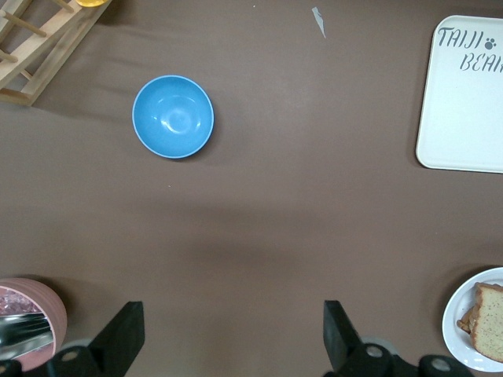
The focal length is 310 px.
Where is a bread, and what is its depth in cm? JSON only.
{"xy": [490, 320], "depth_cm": 56.0}
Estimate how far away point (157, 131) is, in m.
0.53
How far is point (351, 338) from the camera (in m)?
0.11
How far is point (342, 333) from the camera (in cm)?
11.7
